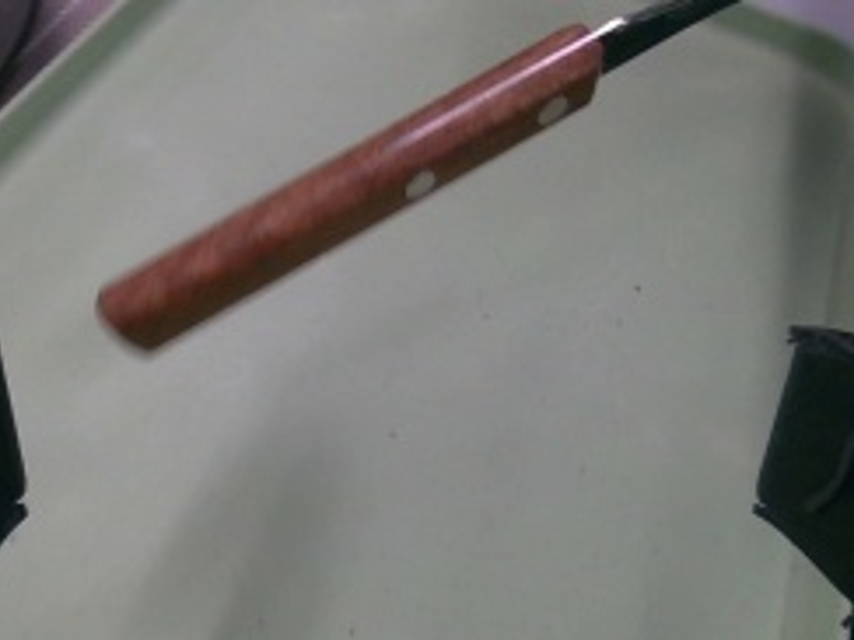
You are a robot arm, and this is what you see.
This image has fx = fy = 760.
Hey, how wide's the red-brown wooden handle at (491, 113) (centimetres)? I'd say 1.3 centimetres.
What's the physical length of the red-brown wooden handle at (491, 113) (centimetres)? My estimate is 9.7 centimetres.
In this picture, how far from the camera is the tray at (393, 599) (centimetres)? It's about 18.4 centimetres away.
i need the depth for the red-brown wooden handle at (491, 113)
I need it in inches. Around 5.2 inches.
